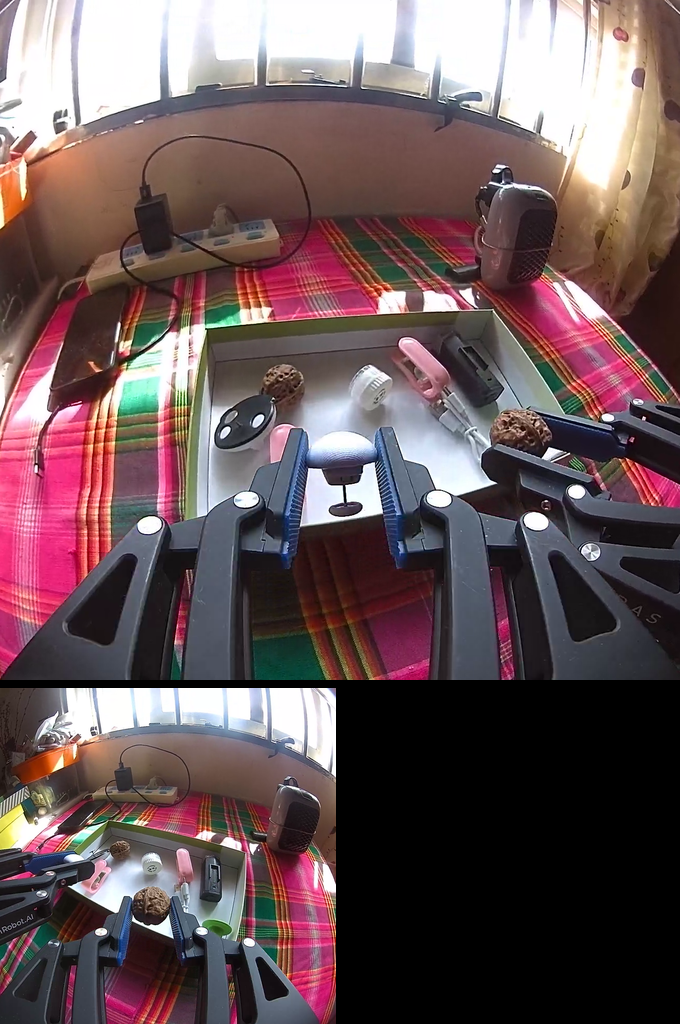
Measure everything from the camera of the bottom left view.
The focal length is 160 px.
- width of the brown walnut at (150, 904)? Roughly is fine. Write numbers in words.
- three centimetres
